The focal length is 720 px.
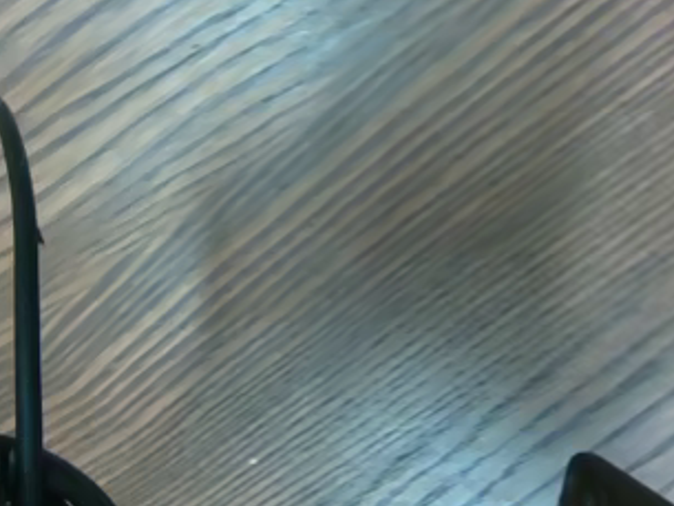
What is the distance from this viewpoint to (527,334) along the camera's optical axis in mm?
201

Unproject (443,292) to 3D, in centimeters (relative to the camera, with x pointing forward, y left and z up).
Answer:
(19.9, -2.9, -1.1)

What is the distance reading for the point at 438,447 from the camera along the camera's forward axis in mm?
209

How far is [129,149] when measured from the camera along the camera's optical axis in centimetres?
19.1

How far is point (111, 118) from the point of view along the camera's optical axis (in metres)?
0.189

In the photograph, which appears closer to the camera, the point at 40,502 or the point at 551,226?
the point at 40,502

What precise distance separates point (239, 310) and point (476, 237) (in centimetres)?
6.8

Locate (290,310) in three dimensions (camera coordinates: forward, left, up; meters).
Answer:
(0.200, 0.013, -0.016)

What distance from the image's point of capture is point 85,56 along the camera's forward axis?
186 mm

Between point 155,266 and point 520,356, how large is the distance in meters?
0.104

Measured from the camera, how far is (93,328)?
20.2 centimetres

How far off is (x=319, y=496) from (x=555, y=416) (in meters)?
0.072

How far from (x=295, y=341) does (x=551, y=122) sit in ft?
0.297

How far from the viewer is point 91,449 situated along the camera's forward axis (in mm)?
210

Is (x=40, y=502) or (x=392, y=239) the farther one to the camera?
(x=392, y=239)

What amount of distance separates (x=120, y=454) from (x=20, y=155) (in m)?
0.091

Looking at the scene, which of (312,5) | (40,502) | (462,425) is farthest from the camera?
(462,425)

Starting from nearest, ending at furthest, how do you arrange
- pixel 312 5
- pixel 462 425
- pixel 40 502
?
pixel 40 502 → pixel 312 5 → pixel 462 425

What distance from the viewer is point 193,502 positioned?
214 millimetres

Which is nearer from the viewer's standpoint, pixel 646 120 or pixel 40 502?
pixel 40 502

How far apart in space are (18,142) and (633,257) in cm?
16.9

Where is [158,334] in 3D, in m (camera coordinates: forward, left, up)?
(0.202, 0.051, -0.023)

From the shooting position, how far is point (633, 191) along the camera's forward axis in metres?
0.192
